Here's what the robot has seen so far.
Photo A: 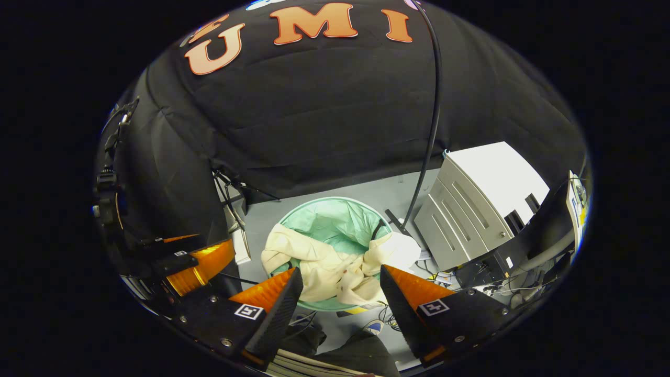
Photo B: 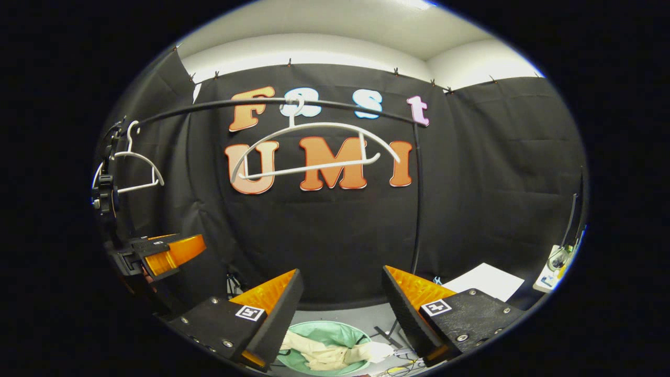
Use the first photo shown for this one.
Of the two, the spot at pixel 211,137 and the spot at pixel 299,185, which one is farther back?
I'd go with the spot at pixel 299,185.
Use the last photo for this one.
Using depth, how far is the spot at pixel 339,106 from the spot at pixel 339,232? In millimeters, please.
approx 736 mm
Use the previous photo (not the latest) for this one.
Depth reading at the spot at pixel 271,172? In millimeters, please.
Estimated at 950 mm.
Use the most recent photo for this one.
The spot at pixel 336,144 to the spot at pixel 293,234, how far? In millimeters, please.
About 615 mm, straight-line.
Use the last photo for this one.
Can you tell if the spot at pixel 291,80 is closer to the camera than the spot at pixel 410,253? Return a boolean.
true
